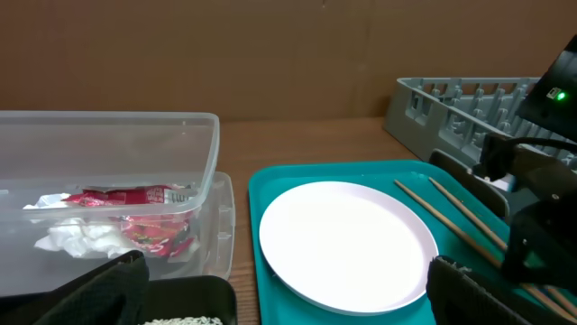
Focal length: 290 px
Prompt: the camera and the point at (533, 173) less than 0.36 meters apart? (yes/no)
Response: yes

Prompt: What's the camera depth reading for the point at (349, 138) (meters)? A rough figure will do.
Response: ~0.57 meters

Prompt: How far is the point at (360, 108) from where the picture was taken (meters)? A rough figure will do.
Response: ~0.66 meters

